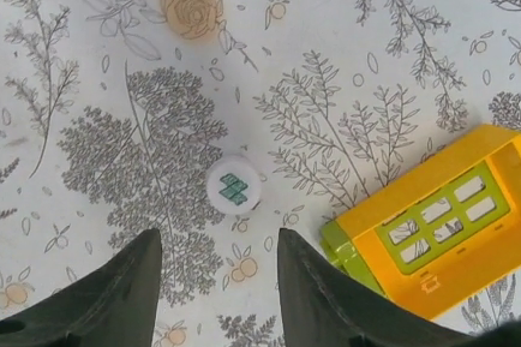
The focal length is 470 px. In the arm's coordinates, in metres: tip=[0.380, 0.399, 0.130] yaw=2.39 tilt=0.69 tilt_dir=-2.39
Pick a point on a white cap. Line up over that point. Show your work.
White cap: pixel (232, 178)
Going straight down, the gripper lands at: (211, 180)
Error right in the image ≈ 0.011 m
Error up in the image ≈ 0.001 m
Image right, in the arm's axes = (cos(yaw), sin(yaw)) = (cos(2.39), sin(2.39)) = (-0.731, 0.683)
Image up, in the arm's axes = (-sin(yaw), cos(yaw)) = (-0.683, -0.731)
Move = error right * image right + error up * image up = 0.011 * (-0.731, 0.683) + 0.001 * (-0.683, -0.731) = (-0.009, 0.007) m
New position = tip + move = (0.380, 0.399) + (-0.009, 0.007) = (0.371, 0.406) m
Distance to move = sqrt((-0.009)^2 + 0.007^2) = 0.011 m
Lined up before moving (within 0.02 m)? 0.011 < 0.02, so yes
